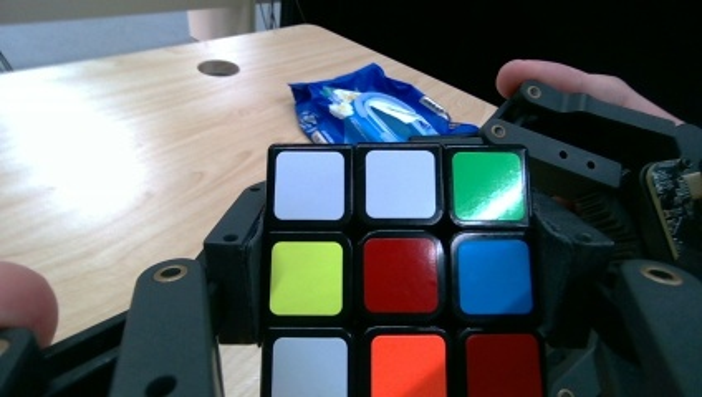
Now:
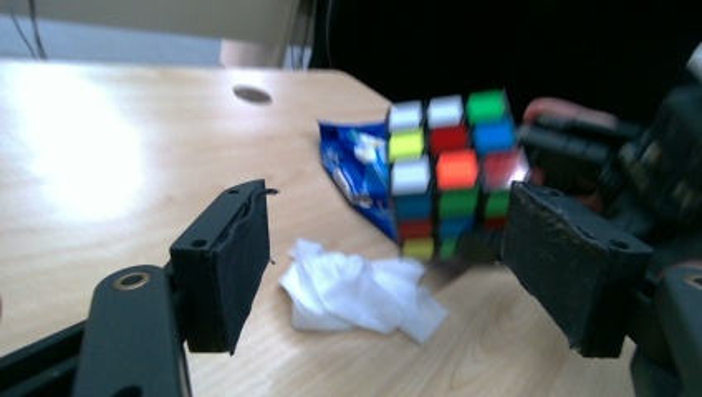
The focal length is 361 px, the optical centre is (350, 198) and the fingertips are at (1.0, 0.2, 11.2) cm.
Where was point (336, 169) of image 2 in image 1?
[314, 130]
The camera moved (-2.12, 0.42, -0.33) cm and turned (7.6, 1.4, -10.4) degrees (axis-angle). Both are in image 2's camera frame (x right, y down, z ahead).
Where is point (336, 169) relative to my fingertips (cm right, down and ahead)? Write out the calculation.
Same point in image 1: (314, 130)
Lens distortion: small
Without the rotation = (314, 130) rotated by (-7.6, -1.4, 10.4) degrees = (314, 172)
Parallax in x = 314 − 336 = -22 px
Pixels from centre = 314 − 350 = -36 px
Depth = (focal length × move right − pixels from centre × move ahead) ÷ parallax = (361 × (-2.12) − (-36) × (-0.33)) ÷ (-22) = (-765.32 − 11.88) ÷ (-22) = -777.2 ÷ (-22) = 35.3 cm
Right of the camera = (x − centre x) × depth ÷ focal length = (336 − 350) × 35.3 ÷ 361 = -1.4 cm
Down from the camera = (y − centre y) × depth ÷ focal length = (169 − 198) × 35.3 ÷ 361 = -2.8 cm
Offset = (right, down, depth) − fingertips = (-1.4, -2.8, 35.3) − (1.0, 0.2, 11.2) = (-2.4, -3.0, 24.1) cm
Between the fingers? no
